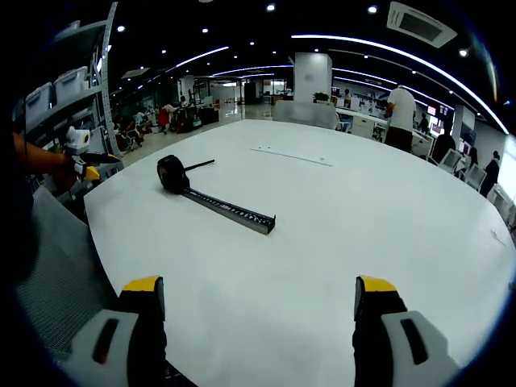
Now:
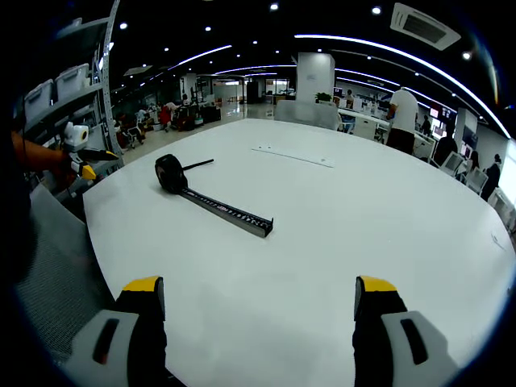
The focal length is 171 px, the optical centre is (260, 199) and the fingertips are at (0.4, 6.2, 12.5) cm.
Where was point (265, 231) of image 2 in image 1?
[267, 228]
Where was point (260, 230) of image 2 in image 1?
[263, 227]
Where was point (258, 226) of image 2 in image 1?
[261, 224]
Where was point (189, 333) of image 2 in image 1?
[190, 332]
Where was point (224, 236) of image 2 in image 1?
[227, 234]
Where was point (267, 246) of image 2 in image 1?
[269, 244]
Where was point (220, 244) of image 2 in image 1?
[224, 242]
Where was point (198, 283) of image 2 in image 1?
[201, 282]
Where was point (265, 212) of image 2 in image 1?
[267, 211]
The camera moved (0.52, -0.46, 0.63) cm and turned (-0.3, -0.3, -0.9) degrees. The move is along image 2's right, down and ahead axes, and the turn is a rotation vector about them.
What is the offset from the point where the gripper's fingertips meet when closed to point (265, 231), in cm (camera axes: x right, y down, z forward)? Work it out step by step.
In image 1: (267, 228)
Lens distortion: small
Without the rotation = (267, 228) rotated by (0.3, 0.3, 0.9) degrees = (267, 227)
Parallax in y = 227 - 231 = -4 px, too small to triangulate
Depth ≈ 26.6 cm
Right of the camera = (x - centre x) · depth / focal length = (265 - 260) · 26.6 / 171 = 0.8 cm
Down from the camera = (y - centre y) · depth / focal length = (231 - 199) · 26.6 / 171 = 5.0 cm
From the fingertips = (right, down, depth) - fingertips = (0.8, 5.0, 26.6) - (0.4, 6.2, 12.5) = (0.4, -1.2, 14.1) cm
Between the fingers? no
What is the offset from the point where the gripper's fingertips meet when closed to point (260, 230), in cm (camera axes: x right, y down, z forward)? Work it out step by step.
In image 1: (263, 227)
Lens distortion: small
Without the rotation = (263, 227) rotated by (0.3, 0.3, 0.9) degrees = (263, 226)
Parallax in y = 226 - 230 = -4 px, too small to triangulate
Depth ≈ 26.7 cm
Right of the camera = (x - centre x) · depth / focal length = (260 - 260) · 26.7 / 171 = 0.0 cm
Down from the camera = (y - centre y) · depth / focal length = (230 - 199) · 26.7 / 171 = 4.8 cm
From the fingertips = (right, down, depth) - fingertips = (0.0, 4.8, 26.7) - (0.4, 6.2, 12.5) = (-0.4, -1.4, 14.2) cm
Between the fingers? no
